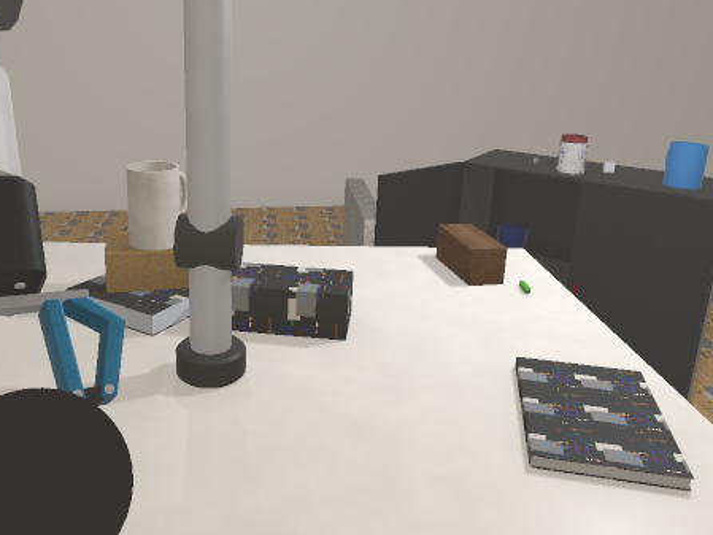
The box at (291, 300) from the bottle at (26, 494), distance in inches? No need to be exact.
About 27 in apart.

Which object has the greater depth, the book at (597, 424) or the mug at (154, 203)?
The mug sits farther back.

Camera-wise, point (608, 324) or the bottle at (26, 494), which is closer?
It looks like the bottle at (26, 494) is nearer.

How far away does the box at (291, 300) sit from the point where this was shot in inches? No need to be exact.
35 in or so.

